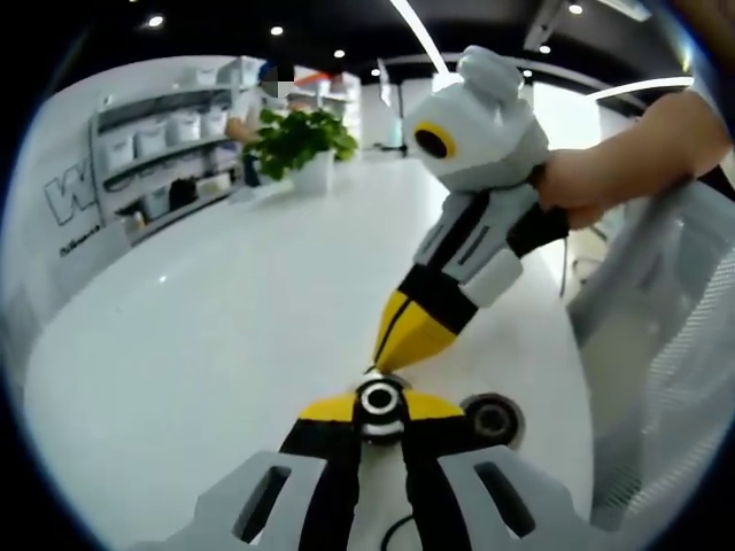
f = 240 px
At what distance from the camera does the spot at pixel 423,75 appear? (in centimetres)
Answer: 370.0
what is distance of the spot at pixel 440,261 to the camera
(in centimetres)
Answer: 15.1
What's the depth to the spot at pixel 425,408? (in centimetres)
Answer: 9.1
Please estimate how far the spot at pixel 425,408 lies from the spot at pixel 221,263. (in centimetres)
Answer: 37.2
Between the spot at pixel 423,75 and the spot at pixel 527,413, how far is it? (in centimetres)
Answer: 577.7
